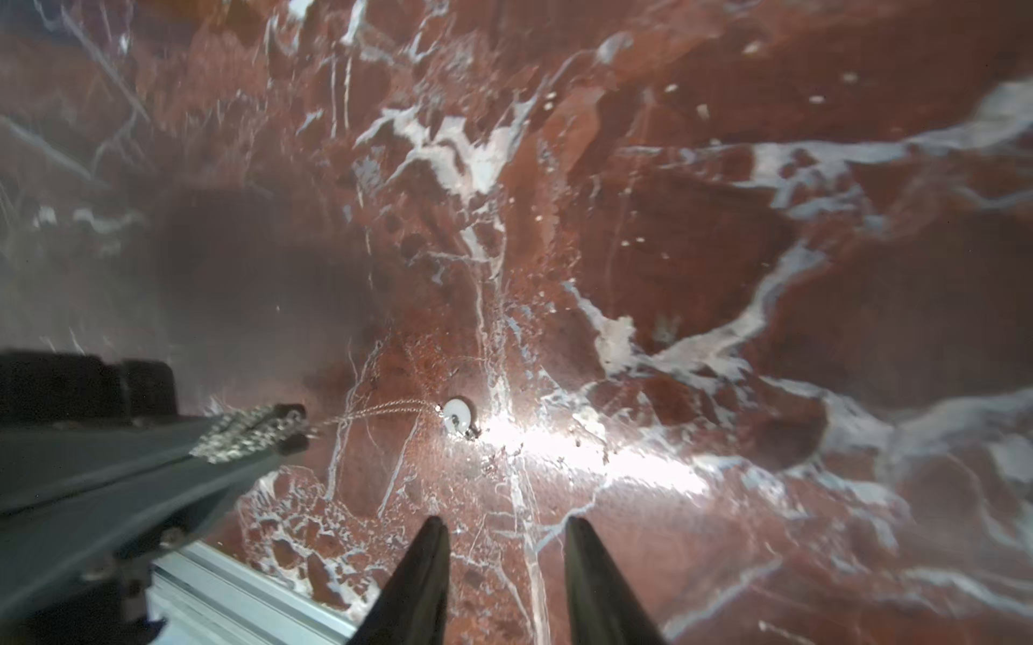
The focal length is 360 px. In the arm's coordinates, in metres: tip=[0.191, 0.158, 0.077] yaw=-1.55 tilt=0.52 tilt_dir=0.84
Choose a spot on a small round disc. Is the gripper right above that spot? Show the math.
Small round disc: pixel (457, 415)
Where the gripper would land: (570, 430)
Error right in the image ≈ -0.057 m
Error up in the image ≈ -0.002 m
Image right, in the arm's axes = (cos(yaw), sin(yaw)) = (cos(-1.55), sin(-1.55)) = (0.021, -1.000)
Image up, in the arm's axes = (-sin(yaw), cos(yaw)) = (1.000, 0.021)
Move = error right × image right + error up × image up = -0.057 × (0.021, -1.000) + (-0.002) × (1.000, 0.021) = (-0.003, 0.057) m
Goal = tip + move = (0.191, 0.158) + (-0.003, 0.057) = (0.188, 0.215) m
Length of the move = √((-0.003)² + 0.057²) = 0.057 m
Lined up (within 0.02 m)? 0.057 ≥ 0.02, so no
